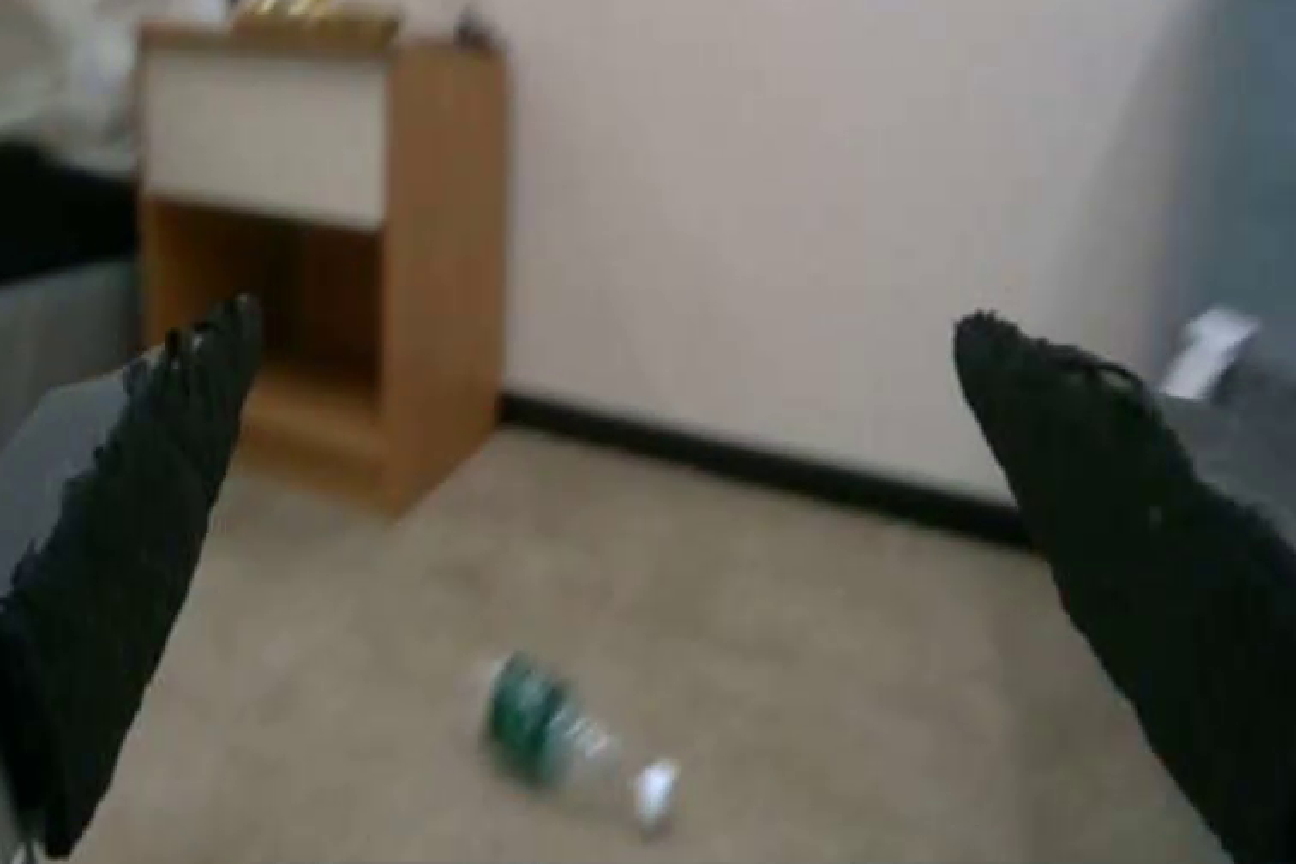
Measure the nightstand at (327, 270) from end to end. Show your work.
Physical size ≈ 50.2 cm
Edges: (143, 266), (503, 275)
Apparent size = sqrt((503 - 143)^2 + (275 - 266)^2) = 360 px
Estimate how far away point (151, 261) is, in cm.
112.5
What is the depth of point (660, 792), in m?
0.64
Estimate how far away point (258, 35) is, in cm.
100.9
